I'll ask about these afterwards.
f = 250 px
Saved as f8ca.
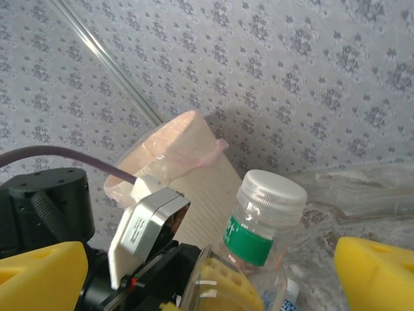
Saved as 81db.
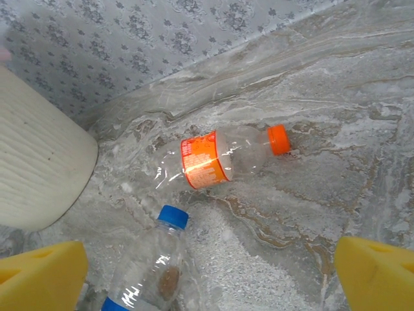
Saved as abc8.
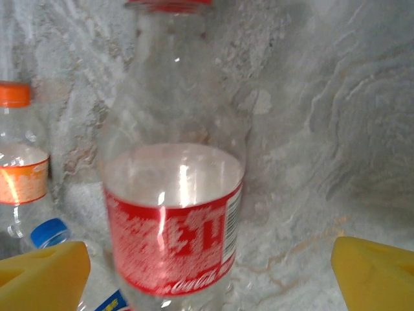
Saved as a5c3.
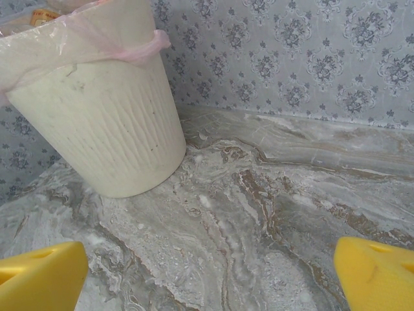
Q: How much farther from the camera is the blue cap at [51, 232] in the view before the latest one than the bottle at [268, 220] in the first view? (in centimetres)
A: 9.2 centimetres
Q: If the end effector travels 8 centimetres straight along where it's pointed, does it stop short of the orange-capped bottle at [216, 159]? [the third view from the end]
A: Yes
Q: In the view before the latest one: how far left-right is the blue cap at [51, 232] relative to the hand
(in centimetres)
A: 14.8 centimetres left
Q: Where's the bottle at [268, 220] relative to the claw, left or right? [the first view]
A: Right
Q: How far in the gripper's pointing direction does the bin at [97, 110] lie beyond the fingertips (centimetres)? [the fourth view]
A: 28.1 centimetres
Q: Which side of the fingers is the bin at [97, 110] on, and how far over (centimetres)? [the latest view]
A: 15.6 centimetres left
